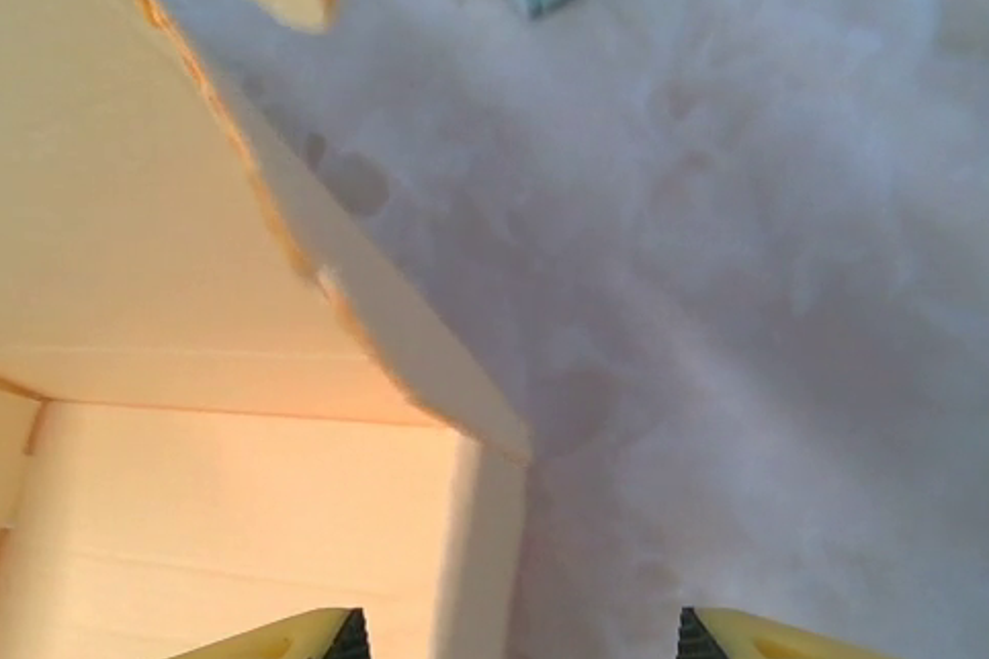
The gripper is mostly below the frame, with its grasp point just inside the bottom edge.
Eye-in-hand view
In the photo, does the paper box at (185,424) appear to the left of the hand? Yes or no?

Yes.

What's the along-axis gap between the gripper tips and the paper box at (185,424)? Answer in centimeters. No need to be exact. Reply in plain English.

Estimated 13 cm.

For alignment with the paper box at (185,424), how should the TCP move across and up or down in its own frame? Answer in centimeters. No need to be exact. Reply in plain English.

Go 10 cm left and 5 cm down.

